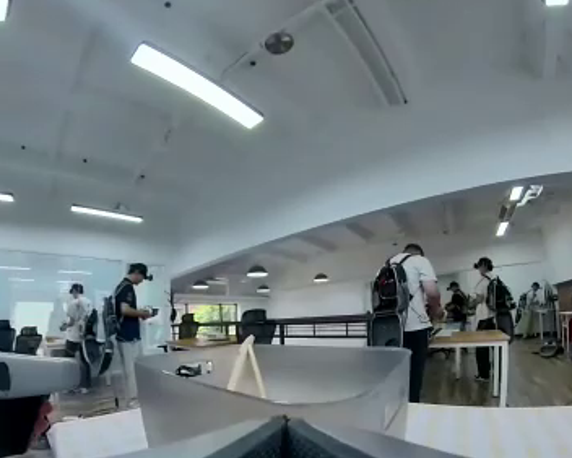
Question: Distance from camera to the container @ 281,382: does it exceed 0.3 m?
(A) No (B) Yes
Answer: B

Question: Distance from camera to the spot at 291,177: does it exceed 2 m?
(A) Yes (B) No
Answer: A

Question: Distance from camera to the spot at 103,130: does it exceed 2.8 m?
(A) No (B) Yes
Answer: B

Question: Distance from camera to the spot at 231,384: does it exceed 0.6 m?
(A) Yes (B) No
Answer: B

